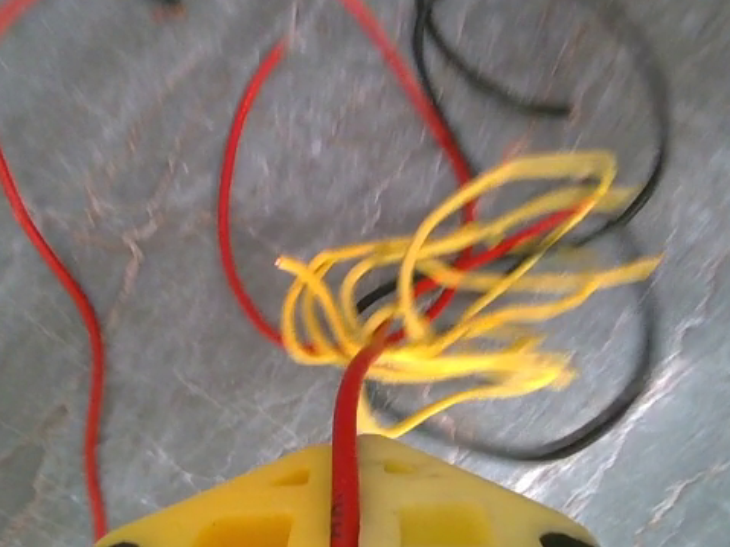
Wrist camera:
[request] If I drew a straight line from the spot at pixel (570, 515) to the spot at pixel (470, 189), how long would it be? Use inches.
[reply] 4.4
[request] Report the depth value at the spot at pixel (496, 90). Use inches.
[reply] 8.2
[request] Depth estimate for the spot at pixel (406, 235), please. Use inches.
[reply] 7.9
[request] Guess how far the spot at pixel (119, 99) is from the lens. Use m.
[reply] 0.192
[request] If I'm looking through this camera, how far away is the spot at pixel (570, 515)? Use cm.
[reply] 19.7
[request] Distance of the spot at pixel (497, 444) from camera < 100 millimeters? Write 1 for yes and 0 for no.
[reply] 0
